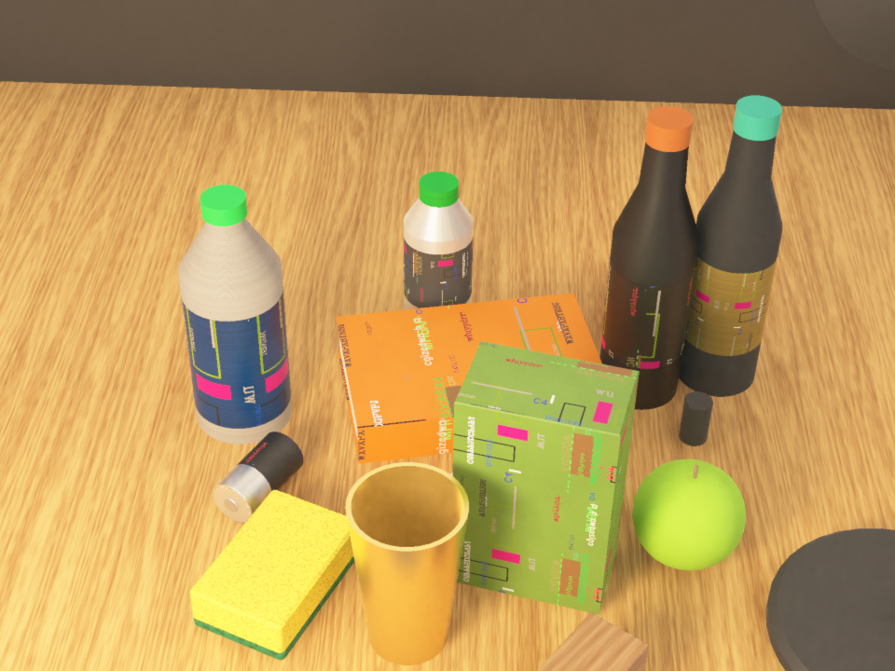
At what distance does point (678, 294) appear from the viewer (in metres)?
1.027

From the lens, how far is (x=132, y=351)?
113.3cm

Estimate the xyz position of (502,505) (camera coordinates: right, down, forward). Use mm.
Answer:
(34, 104, 900)

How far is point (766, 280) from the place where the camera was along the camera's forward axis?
1042 mm

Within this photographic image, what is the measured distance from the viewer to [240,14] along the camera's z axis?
139.7 centimetres

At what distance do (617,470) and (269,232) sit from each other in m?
0.498

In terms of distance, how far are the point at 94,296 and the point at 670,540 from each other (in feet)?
1.712

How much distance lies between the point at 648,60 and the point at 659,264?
0.461 metres

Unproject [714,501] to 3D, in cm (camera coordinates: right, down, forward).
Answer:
(16.9, 10.5, 92.9)

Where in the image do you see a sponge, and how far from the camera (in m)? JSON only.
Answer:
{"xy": [274, 575], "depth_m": 0.917}

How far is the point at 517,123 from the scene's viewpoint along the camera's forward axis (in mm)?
1403

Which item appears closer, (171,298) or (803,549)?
(803,549)

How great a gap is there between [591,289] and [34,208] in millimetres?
490

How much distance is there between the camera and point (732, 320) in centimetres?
105.5

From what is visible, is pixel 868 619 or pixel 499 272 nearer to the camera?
pixel 868 619

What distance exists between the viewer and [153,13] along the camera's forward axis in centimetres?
140.0

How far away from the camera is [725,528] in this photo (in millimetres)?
929

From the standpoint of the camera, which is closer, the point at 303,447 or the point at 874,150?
the point at 303,447
